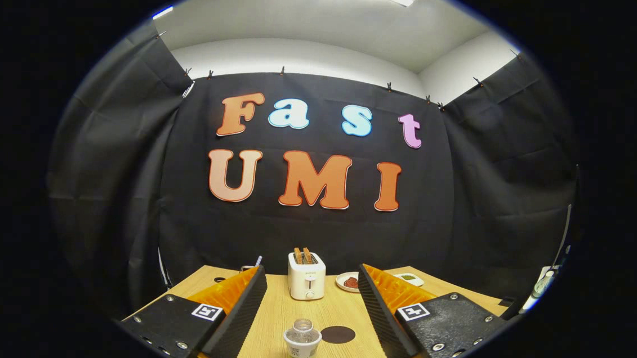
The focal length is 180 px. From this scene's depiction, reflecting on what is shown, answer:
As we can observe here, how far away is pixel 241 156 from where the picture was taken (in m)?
0.882

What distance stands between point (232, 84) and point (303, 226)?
1140 millimetres

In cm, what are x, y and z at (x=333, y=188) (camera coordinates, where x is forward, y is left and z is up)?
(89.9, -7.2, -5.5)

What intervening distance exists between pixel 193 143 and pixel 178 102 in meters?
0.437

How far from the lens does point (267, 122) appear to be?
952 mm

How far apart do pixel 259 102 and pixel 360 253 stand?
3.709 feet

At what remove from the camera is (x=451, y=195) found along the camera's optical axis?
105.1 centimetres

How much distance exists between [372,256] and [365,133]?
790 millimetres

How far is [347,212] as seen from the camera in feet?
2.936

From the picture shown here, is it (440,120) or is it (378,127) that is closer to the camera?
(378,127)

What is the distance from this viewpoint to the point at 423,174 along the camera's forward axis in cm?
105.5

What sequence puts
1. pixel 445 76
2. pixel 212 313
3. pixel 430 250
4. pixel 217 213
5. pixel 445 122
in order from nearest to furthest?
1. pixel 212 313
2. pixel 217 213
3. pixel 430 250
4. pixel 445 122
5. pixel 445 76

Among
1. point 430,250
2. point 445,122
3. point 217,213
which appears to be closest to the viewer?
point 217,213

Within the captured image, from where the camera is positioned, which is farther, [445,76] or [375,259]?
[445,76]

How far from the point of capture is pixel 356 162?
0.961m

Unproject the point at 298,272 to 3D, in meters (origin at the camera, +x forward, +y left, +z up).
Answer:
(0.511, 0.063, -0.339)

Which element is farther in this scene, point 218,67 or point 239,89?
point 218,67

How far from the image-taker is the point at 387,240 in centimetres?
91.1

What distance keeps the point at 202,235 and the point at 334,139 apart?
916 mm

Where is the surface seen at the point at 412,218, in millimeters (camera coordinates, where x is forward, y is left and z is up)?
(971, -560, -260)

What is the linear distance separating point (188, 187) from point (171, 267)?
53.6cm

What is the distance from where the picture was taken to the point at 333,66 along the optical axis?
1.615m

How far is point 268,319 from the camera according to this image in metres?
0.363
